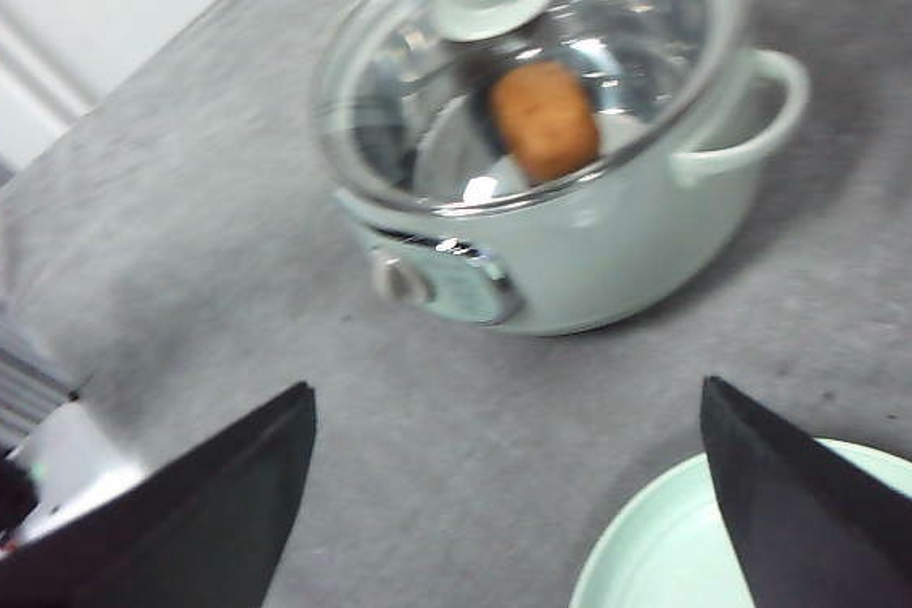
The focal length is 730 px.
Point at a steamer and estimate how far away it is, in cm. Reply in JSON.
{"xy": [621, 248], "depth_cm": 34.7}
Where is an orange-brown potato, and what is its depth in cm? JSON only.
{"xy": [544, 121], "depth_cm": 40.0}
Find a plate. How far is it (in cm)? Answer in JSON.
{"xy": [666, 554], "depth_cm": 33.2}
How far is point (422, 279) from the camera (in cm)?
37.1
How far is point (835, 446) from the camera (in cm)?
32.0
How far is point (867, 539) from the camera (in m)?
0.077
